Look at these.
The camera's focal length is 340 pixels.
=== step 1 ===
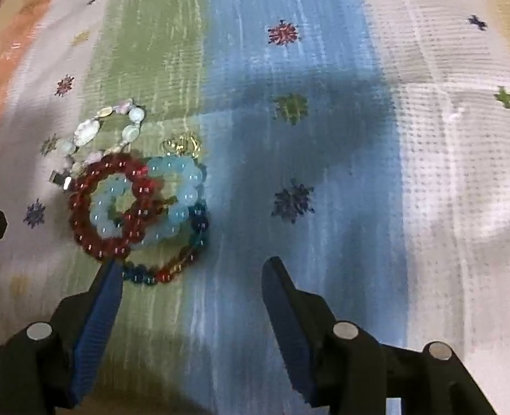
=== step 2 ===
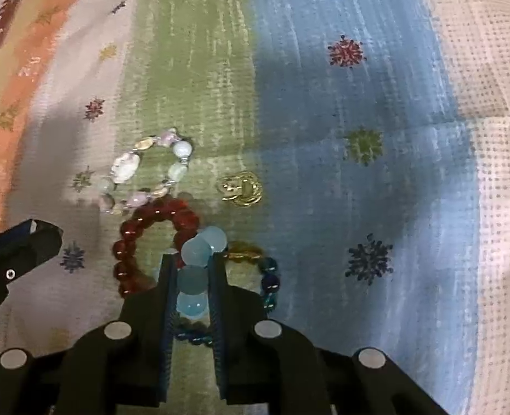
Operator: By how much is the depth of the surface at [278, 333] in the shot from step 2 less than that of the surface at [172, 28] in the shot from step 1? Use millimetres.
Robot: 153 millimeters.
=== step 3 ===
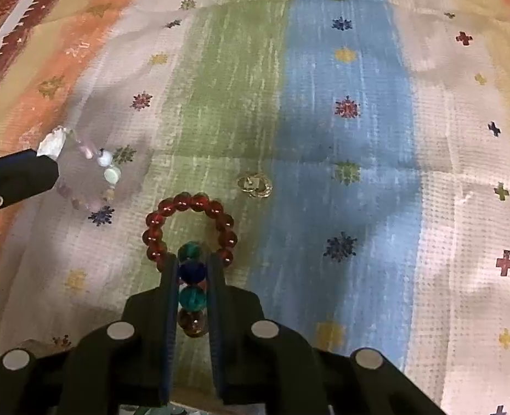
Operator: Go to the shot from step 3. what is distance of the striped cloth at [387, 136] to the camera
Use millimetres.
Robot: ~253 millimeters.
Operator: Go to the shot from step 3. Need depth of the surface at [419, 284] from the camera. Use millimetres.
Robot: ~210 millimeters.
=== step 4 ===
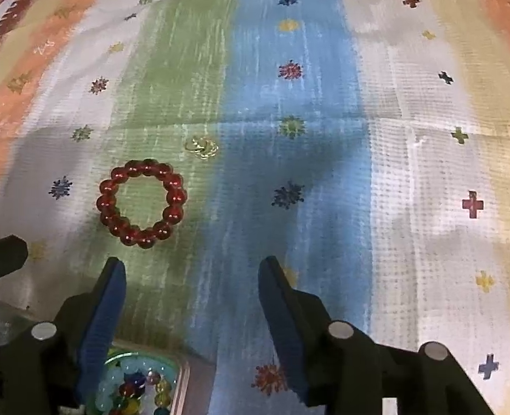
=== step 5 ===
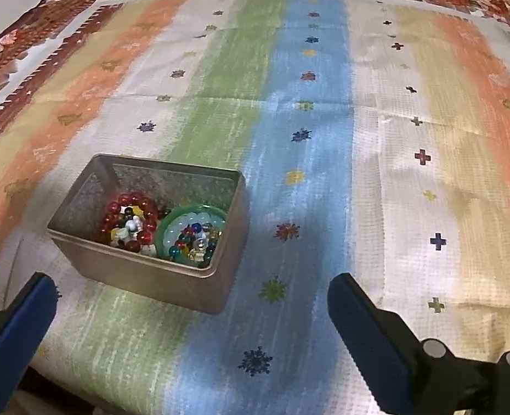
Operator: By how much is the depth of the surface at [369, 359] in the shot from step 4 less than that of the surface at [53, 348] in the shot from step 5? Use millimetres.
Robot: 163 millimeters.
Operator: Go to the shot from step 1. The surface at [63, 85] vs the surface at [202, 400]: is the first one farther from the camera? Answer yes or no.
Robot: Yes.
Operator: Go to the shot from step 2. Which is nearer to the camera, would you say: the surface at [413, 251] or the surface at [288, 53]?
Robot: The surface at [413, 251].
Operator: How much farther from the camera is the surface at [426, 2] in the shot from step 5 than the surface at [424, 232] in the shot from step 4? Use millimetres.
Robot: 384 millimeters.
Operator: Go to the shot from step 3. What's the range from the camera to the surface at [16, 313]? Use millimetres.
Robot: ~222 millimeters.
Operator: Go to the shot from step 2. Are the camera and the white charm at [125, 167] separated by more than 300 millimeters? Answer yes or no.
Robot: No.
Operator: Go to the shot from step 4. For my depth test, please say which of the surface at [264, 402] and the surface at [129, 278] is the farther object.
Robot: The surface at [129, 278].
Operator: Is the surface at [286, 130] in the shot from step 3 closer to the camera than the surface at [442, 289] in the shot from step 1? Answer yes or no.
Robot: No.
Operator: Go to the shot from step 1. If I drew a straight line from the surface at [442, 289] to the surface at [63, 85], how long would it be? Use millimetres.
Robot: ~313 millimeters.
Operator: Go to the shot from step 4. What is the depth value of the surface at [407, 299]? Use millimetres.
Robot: ~189 millimeters.
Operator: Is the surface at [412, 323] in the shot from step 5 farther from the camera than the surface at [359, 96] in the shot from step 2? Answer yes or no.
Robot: Yes.
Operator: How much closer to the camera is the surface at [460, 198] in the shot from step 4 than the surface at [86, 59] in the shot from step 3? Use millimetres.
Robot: 123 millimeters.
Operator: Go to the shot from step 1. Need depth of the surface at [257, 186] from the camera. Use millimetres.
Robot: ~181 millimeters.
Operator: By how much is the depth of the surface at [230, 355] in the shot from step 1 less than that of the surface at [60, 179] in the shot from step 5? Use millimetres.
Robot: 184 millimeters.
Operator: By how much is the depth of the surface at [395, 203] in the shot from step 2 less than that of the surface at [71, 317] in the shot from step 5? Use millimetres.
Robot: 97 millimeters.
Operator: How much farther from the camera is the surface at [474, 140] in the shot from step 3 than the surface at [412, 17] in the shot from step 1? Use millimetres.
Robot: 58 millimeters.
